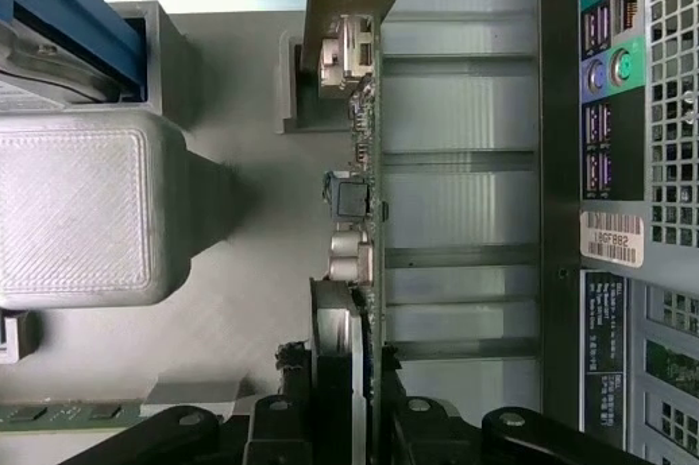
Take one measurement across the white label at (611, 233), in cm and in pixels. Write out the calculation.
Real span ≈ 1.7 cm
Edge pixels: (611, 213), (611, 262)
Span in the image = 262 - 213 = 49 px
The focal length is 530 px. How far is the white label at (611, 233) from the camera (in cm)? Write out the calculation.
Distance from the camera = focal length * real span / span in the image = 530 * 1.7 / 49 = 18.4 cm
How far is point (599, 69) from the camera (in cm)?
19.3
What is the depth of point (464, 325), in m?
0.224
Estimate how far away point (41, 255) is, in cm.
7.6
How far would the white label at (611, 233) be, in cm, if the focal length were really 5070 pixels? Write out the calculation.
Distance from the camera = focal length * real span / span in the image = 5070 * 1.7 / 49 = 175.9 cm
